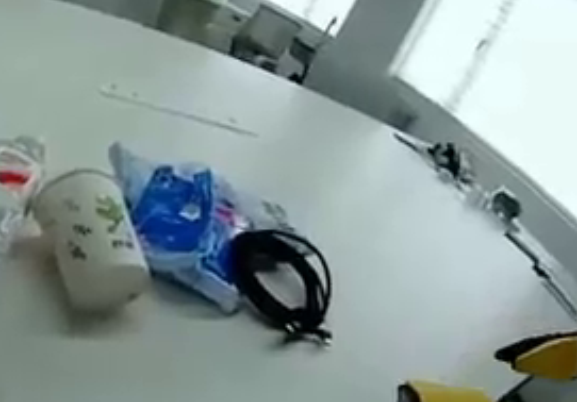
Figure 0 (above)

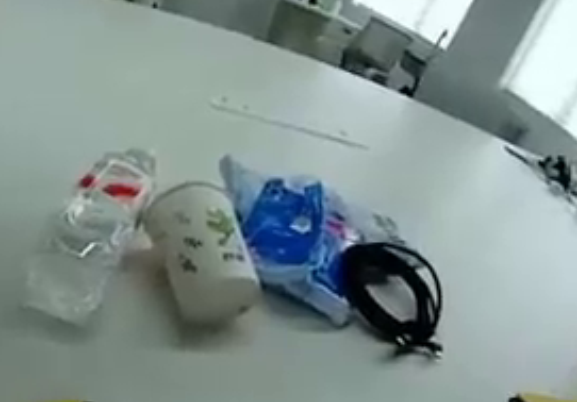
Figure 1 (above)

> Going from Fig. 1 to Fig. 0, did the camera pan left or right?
right
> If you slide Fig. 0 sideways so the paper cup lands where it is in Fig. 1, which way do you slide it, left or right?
right
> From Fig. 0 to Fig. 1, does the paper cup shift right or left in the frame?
right
